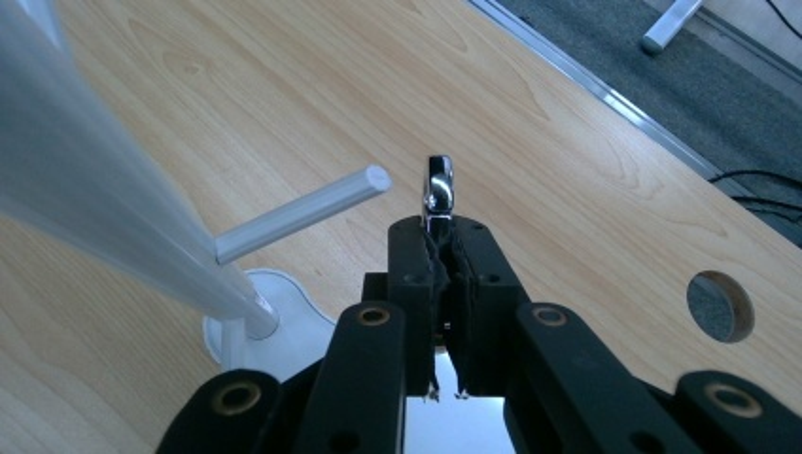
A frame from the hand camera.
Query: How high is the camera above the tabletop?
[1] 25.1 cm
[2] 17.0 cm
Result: 1
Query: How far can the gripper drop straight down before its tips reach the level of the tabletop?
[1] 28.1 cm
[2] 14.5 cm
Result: 2
